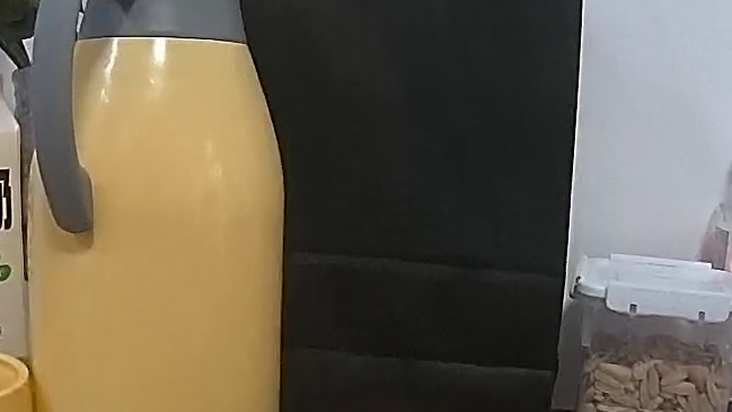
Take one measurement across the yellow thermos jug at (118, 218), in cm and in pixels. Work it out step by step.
Physical size ≈ 13.1 cm
Edges: (29, 217), (283, 221)
Size in the image = √((283 − 29)² + (221 − 217)²) = 254 px
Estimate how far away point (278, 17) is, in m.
0.519
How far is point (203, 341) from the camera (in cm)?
41.0
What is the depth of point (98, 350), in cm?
39.7
